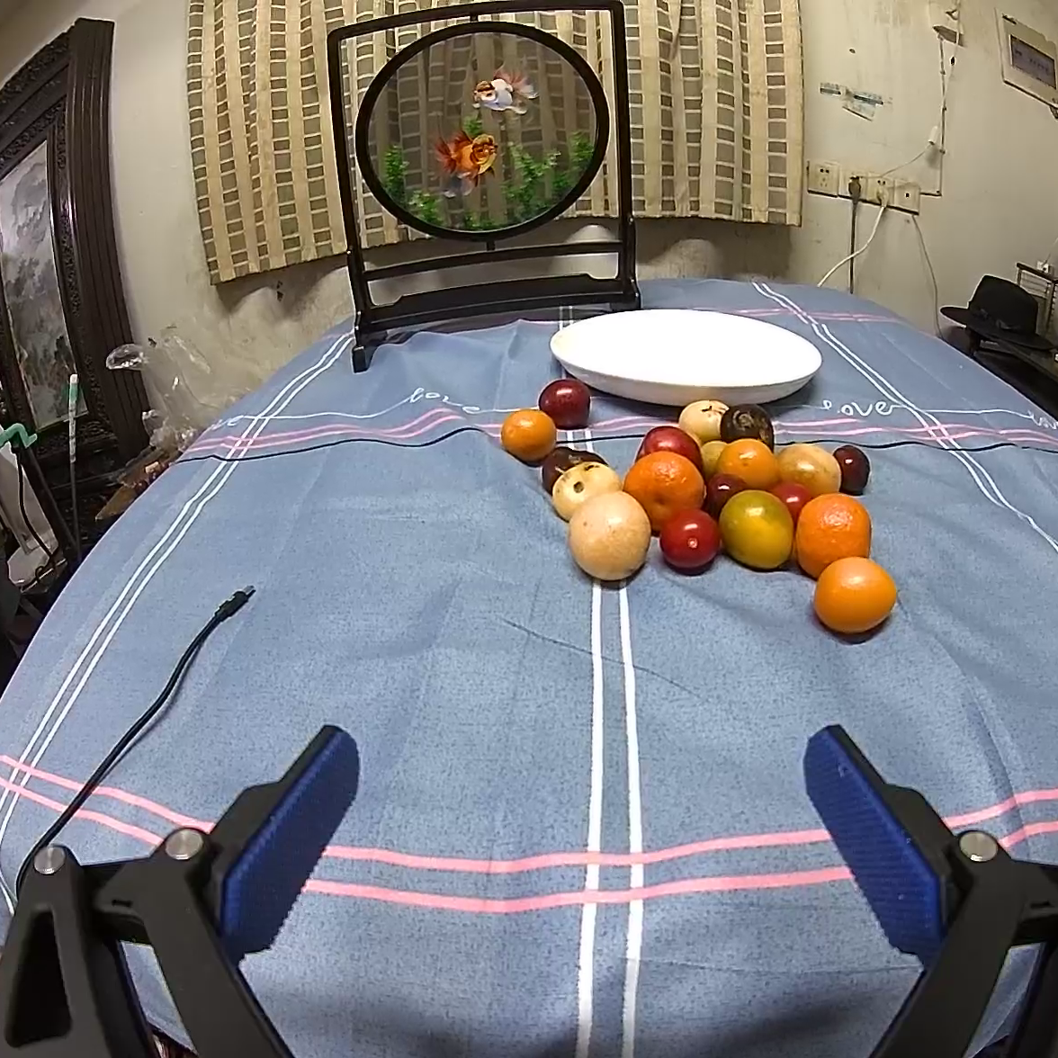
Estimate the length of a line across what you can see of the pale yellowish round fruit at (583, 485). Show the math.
True span ≈ 3.7 cm
Edge pixels: (553, 503), (612, 469)
Span in the image = sqrt((612 - 553)^2 + (503 - 469)^2) = 68 px
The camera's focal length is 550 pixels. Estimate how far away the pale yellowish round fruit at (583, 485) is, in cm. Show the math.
Depth = focal length * true span / span in the image = 550 * 3.7 / 68 = 29.9 cm
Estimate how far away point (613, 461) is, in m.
0.375
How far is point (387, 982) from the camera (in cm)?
12.5
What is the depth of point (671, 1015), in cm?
11.7
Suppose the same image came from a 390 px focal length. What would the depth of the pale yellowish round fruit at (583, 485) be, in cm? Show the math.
Depth = focal length * true span / span in the image = 390 * 3.7 / 68 = 21.2 cm
